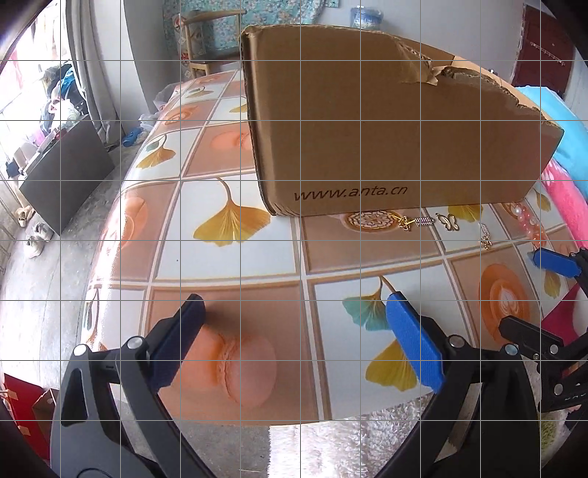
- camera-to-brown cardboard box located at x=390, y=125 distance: 9.4cm
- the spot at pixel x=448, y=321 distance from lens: 10.3cm
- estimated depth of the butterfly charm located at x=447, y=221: 14.6cm
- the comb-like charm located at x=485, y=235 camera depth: 13.9cm
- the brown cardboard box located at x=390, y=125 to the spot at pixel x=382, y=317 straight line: 9.9cm
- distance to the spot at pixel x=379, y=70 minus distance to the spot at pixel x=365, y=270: -5.6cm
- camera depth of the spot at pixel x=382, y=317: 10.9cm
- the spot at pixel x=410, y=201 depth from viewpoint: 14.6cm
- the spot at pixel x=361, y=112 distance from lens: 8.8cm
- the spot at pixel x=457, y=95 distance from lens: 7.5cm
